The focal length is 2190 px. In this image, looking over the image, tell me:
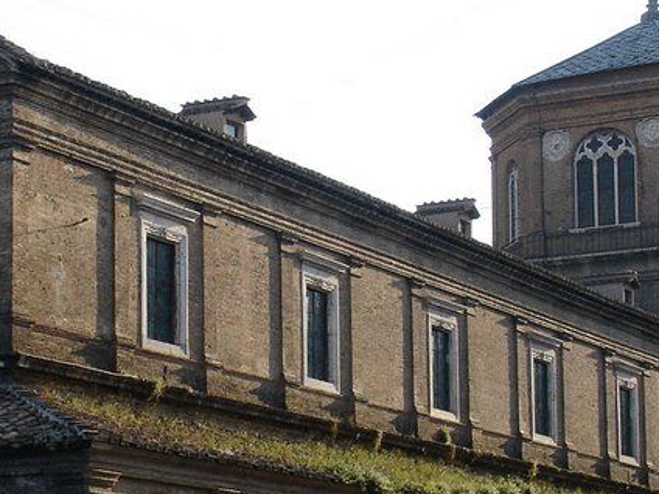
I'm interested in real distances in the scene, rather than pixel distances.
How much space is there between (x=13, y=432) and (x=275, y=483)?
20.5ft

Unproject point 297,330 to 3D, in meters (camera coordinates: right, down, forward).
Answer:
(-0.63, 1.64, 43.25)

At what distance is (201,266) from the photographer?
40.5 m

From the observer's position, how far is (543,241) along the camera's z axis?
71875mm

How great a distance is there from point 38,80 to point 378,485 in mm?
9915

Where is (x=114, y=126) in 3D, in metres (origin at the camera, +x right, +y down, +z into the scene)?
(-3.79, -2.12, 38.53)

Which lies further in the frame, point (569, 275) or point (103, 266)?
point (569, 275)

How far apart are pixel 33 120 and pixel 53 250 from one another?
7.25 ft

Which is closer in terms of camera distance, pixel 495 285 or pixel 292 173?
pixel 292 173

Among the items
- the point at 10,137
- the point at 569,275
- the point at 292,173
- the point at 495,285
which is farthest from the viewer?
the point at 569,275

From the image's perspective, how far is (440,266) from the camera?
162ft

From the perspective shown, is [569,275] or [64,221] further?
[569,275]

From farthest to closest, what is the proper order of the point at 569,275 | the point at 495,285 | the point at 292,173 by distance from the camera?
the point at 569,275 > the point at 495,285 > the point at 292,173

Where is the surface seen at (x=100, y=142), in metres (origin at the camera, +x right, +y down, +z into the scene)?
(-4.00, -1.83, 38.15)

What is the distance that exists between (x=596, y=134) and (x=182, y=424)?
36.8 metres

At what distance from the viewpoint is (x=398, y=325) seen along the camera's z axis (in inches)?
1859

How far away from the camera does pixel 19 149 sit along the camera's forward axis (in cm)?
3609

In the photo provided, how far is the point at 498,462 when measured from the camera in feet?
164

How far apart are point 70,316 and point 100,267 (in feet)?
4.29

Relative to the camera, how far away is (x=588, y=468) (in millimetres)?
55656

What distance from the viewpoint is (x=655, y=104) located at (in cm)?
7131

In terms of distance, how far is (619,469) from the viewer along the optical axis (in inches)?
2274

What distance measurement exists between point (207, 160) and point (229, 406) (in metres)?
4.69
